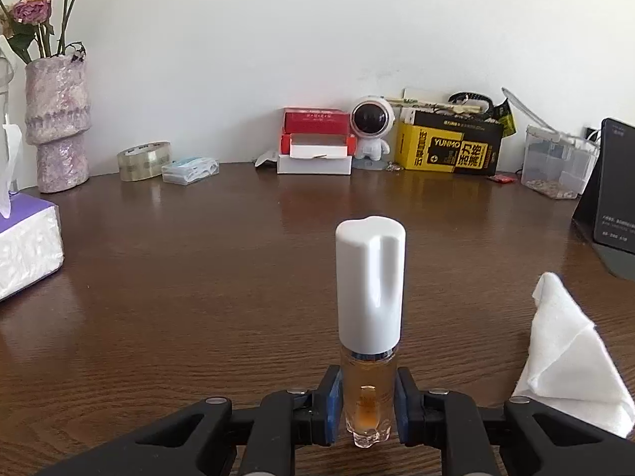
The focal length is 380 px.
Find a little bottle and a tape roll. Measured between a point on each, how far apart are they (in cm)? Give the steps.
Little bottle: at (372, 243), depth ≈ 11.5 cm
Tape roll: at (140, 162), depth ≈ 49.4 cm
Offset in the image plane ≈ 40.8 cm
Depth offset = 49.4 − 11.5 = 37.9 cm
Total distance = √(offset in the image plane² + depth offset²) = √(40.8² + 37.9²) = 55.7 cm
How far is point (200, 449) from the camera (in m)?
0.069
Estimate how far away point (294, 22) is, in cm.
52.5
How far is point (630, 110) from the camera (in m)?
0.771
